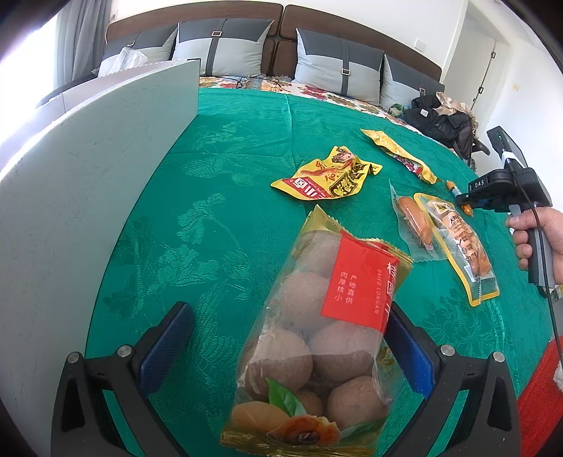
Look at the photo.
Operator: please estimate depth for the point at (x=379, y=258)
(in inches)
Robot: 3.8 in
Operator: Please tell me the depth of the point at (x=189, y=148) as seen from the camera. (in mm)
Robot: 221 mm
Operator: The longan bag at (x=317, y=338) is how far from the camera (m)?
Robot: 0.075 m
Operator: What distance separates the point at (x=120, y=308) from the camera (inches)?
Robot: 4.0 in
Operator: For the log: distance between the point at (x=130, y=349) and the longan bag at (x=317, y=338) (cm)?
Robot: 7.4 cm
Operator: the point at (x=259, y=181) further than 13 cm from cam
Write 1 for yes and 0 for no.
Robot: 1
